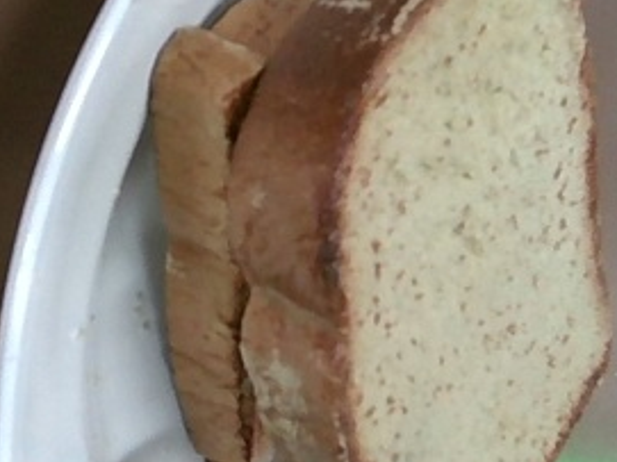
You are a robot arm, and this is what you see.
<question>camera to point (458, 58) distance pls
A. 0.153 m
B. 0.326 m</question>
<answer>A.</answer>
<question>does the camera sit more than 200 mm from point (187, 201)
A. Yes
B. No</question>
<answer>B.</answer>
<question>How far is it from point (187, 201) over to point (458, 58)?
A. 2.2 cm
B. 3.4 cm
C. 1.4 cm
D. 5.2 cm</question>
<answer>D.</answer>
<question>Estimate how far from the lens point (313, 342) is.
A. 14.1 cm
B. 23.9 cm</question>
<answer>A.</answer>
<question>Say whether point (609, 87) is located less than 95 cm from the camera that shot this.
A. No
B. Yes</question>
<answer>B.</answer>
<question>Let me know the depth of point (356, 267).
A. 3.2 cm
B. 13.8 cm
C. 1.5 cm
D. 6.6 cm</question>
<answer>B.</answer>
